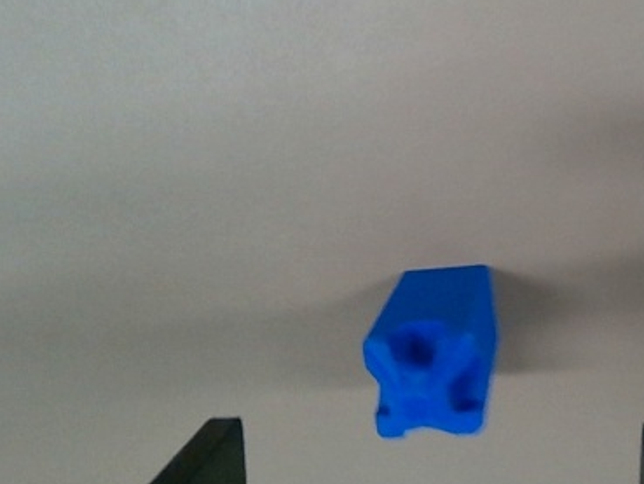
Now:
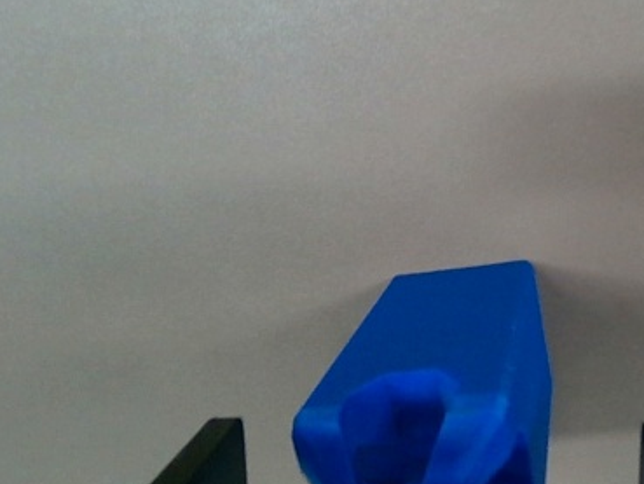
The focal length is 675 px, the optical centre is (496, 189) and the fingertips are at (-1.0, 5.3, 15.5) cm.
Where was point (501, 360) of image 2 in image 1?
[471, 317]
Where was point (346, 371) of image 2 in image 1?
[388, 320]
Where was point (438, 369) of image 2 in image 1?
[438, 321]
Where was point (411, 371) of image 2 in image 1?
[423, 321]
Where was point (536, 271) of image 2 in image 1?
[491, 272]
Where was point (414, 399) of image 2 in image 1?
[423, 336]
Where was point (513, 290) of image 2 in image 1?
[476, 282]
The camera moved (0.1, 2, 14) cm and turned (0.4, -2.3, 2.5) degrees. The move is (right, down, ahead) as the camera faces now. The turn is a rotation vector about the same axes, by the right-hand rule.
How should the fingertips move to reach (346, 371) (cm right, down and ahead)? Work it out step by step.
Same point in image 1: (388, 320)
Lens distortion: small
With the camera's turn undone = (388, 320) rotated by (-0.4, 2.3, -2.5) degrees = (421, 328)
Disparity in x = 421 - 346 = 75 px
Pixels from centre = 421 - 496 = -75 px
Depth = (focal length * move right - pixels from centre * move ahead) / disparity = (675 * 0.1 - (-75) * 14) / 75 = (67.5 - (-1050)) / 75 = 1117.5 / 75 = 14.9 cm
Right of the camera = (x - centre x) * depth / focal length = (346 - 496) * 14.9 / 675 = -3.3 cm
Down from the camera = (y - centre y) * depth / focal length = (371 - 189) * 14.9 / 675 = 4.0 cm
Offset = (right, down, depth) - fingertips = (-3.3, 4.0, 14.9) - (-1.0, 5.3, 15.5) = (-2.3, -1.3, -0.6) cm
Between the fingers? maybe
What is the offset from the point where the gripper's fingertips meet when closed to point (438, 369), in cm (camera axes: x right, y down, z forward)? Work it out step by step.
Same point in image 1: (438, 321)
Lens distortion: small
With the camera's turn undone = (438, 321) rotated by (-0.4, 2.3, -2.5) degrees = (471, 327)
Disparity in y = 327 - 369 = -42 px
Pixels from centre = 327 - 189 = 138 px
Depth = (focal length * move down - pixels from centre * move ahead) / disparity = (675 * 2 - 138 * 14) / (-42) = (1350 - 1932) / (-42) = -582 / (-42) = 13.9 cm
Right of the camera = (x - centre x) * depth / focal length = (438 - 496) * 13.9 / 675 = -1.2 cm
Down from the camera = (y - centre y) * depth / focal length = (369 - 189) * 13.9 / 675 = 3.7 cm
Offset = (right, down, depth) - fingertips = (-1.2, 3.7, 13.9) - (-1.0, 5.3, 15.5) = (-0.2, -1.6, -1.6) cm
Between the fingers? no
